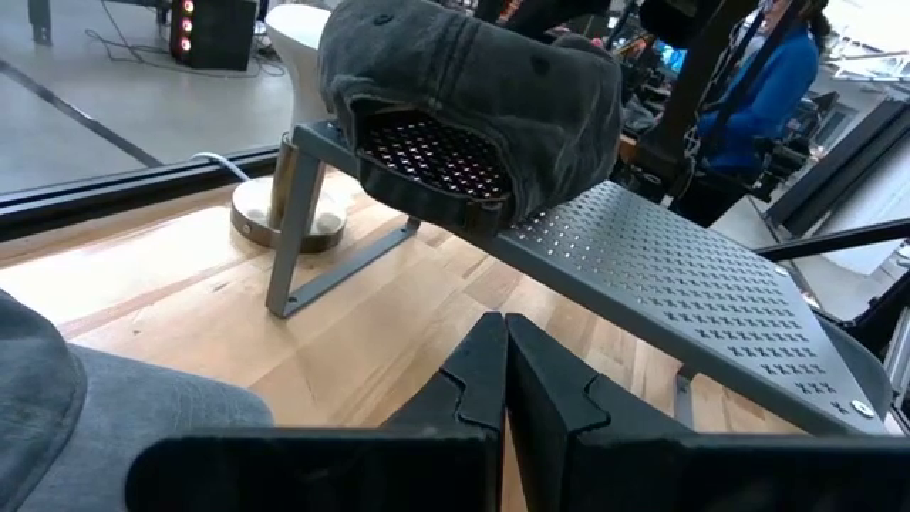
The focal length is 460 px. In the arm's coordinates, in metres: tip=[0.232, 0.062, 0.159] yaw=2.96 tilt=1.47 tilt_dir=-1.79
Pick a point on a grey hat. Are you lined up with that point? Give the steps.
Grey hat: pixel (509, 87)
Where the gripper would land if lowered straight down: below the picture
Offset right in the picture: about -0.003 m
Offset up in the picture: about 0.147 m
Picture right, in the arm's axes = (cos(yaw), sin(yaw)) = (cos(2.96), sin(2.96)) = (-0.984, 0.181)
Picture up, in the arm's axes = (-sin(yaw), cos(yaw)) = (-0.181, -0.984)
Move = offset right * picture right + offset up * picture up = -0.003 * (-0.984, 0.181) + 0.147 * (-0.181, -0.984) = (-0.024, -0.145) m
Goal = tip + move = (0.232, 0.062) + (-0.024, -0.145) = (0.208, -0.083) m
Distance to move = sqrt((-0.024)^2 + (-0.145)^2) = 0.147 m
Lined up (within 0.02 m)? 0.147 >= 0.02, so no
